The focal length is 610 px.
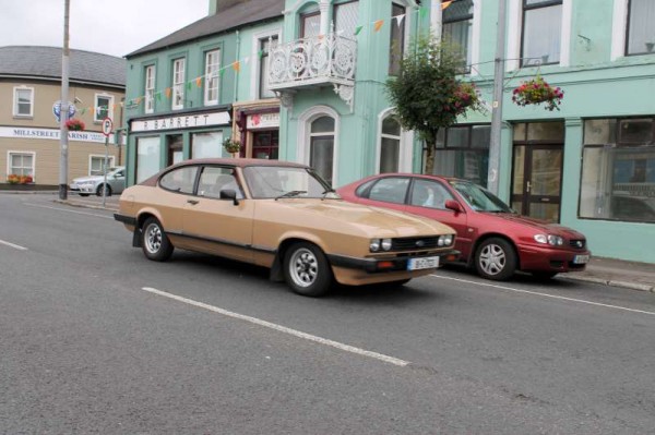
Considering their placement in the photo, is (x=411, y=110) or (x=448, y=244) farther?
(x=411, y=110)

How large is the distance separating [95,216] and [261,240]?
1123cm

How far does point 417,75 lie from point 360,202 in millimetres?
3602

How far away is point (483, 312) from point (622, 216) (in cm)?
801

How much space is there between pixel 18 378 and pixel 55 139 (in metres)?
36.7

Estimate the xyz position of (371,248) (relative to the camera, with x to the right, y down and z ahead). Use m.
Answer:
(0.46, 0.32, 6.39)

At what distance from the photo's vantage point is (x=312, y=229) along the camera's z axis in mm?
6824

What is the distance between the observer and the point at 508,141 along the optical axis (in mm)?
14797

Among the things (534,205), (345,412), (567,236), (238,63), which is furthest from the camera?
(238,63)

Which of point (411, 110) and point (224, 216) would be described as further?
point (411, 110)

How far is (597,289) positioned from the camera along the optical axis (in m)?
9.42

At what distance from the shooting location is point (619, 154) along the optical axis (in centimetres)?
1332

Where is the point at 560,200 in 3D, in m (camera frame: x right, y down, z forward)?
(5.35, -0.40, 14.05)

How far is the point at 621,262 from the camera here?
12.5 metres

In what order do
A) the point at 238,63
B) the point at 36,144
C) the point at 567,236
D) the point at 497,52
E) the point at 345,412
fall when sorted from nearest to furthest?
1. the point at 345,412
2. the point at 567,236
3. the point at 497,52
4. the point at 238,63
5. the point at 36,144

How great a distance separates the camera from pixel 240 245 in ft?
25.0

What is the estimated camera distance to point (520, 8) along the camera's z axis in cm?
1468

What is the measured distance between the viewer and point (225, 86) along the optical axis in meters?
22.2

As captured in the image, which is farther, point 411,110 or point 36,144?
point 36,144

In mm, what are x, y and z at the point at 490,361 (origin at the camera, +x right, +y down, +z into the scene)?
(1315, 1161, 4930)

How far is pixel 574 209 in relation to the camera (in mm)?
13805

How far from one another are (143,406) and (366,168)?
13380 mm

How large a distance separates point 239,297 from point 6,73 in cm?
3580
